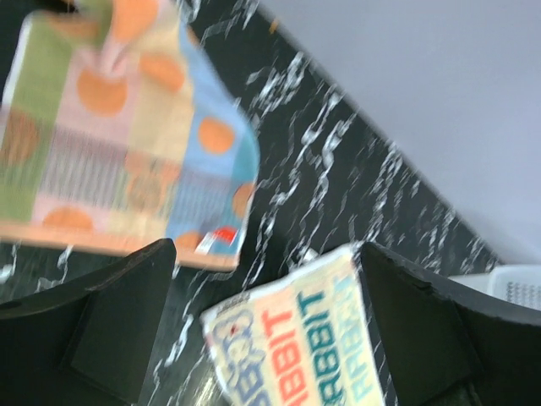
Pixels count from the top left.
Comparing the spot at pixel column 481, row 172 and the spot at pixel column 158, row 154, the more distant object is the spot at pixel column 481, row 172.
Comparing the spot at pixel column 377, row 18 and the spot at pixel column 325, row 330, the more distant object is the spot at pixel column 325, row 330.
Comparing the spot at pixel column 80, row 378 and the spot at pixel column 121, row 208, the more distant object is the spot at pixel column 121, row 208.
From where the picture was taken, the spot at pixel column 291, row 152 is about 442 millimetres away.
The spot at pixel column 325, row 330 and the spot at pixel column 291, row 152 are 256 millimetres apart.
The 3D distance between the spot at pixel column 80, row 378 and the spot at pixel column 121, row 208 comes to 264 millimetres.
